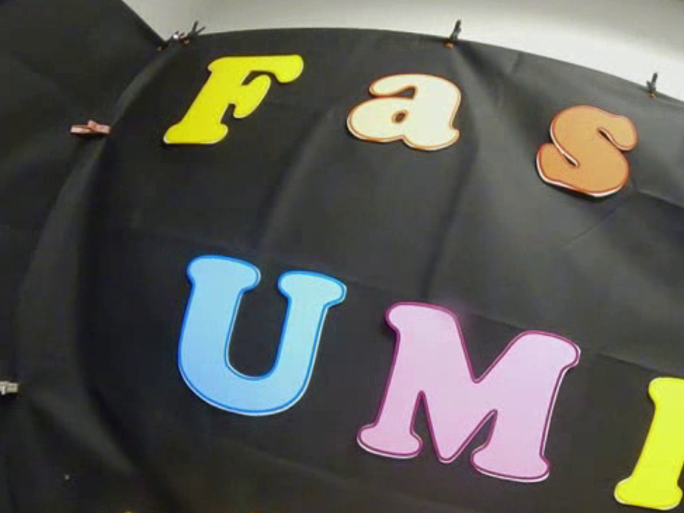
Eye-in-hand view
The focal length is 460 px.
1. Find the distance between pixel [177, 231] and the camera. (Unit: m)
0.989 metres from the camera.
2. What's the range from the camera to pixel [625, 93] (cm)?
Looks like 90.1 centimetres.
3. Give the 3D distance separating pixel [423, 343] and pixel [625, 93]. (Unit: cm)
It's about 82.8 centimetres.
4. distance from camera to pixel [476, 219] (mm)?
Maybe 859 millimetres.
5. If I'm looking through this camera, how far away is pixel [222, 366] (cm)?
I'd estimate 87.7 centimetres.
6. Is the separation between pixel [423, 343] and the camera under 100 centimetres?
yes
